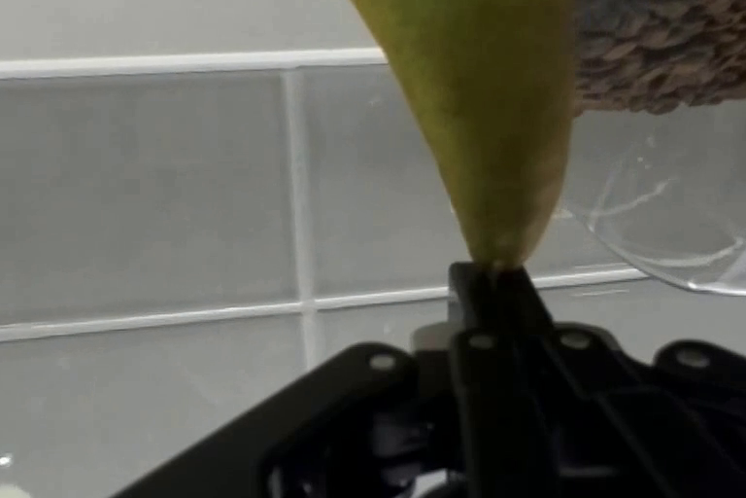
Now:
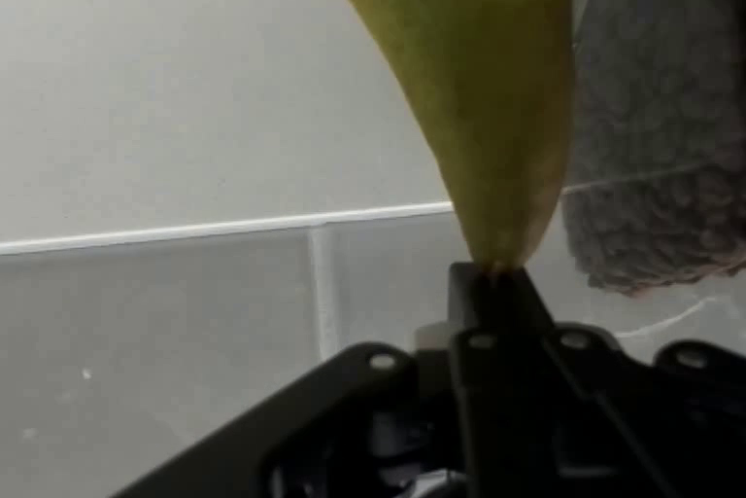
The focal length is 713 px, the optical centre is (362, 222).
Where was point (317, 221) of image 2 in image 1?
[289, 63]
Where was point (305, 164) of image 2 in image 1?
[278, 8]
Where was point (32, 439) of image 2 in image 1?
[29, 245]
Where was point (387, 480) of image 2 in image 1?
on the gripper
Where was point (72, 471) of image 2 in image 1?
[64, 277]
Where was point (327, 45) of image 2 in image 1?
out of view
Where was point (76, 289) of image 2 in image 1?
[69, 113]
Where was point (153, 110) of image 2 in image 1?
out of view
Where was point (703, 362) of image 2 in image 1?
on the gripper
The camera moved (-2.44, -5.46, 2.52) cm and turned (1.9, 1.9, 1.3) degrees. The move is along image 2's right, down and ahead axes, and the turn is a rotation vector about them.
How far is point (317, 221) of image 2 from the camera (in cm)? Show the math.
Match in image 1: (289, 63)
Lens distortion: small
With the camera's turn undone = (289, 63) rotated by (-1.9, -1.9, -1.3) degrees = (262, 89)
Parallax in y = 89 - 221 = -132 px
Pixels from centre = 89 - 222 = -133 px
Depth = (focal length * move down - pixels from centre * move ahead) / parallax = (713 * (-5.46) - (-133) * 2.52) / (-132) = (-3892.98 - (-335.16)) / (-132) = -3557.82 / (-132) = 27.0 cm
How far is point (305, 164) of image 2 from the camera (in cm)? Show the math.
Match in image 1: (278, 8)
Lens distortion: small
With the camera's turn undone = (278, 8) rotated by (-1.9, -1.9, -1.3) degrees = (250, 35)
Parallax in y = 35 - 164 = -129 px
Pixels from centre = 35 - 222 = -187 px
Depth = (focal length * move down - pixels from centre * move ahead) / parallax = (713 * (-5.46) - (-187) * 2.52) / (-129) = (-3892.98 - (-471.24)) / (-129) = -3421.74 / (-129) = 26.5 cm
